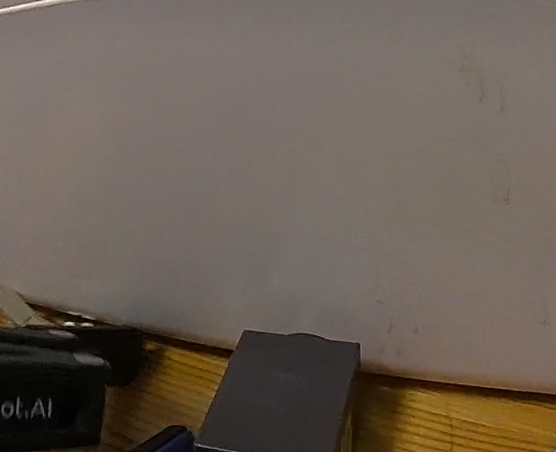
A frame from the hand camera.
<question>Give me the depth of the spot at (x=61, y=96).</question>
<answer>About 5.4 in.</answer>
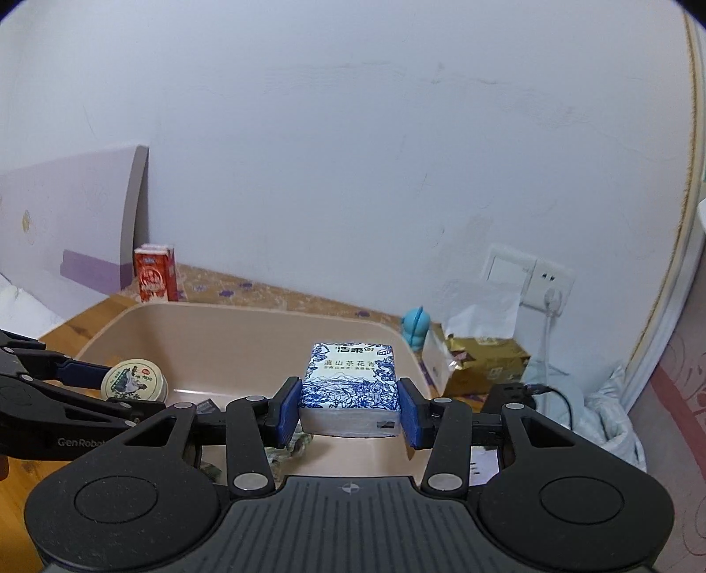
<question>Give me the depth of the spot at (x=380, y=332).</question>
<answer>About 13.4 in.</answer>
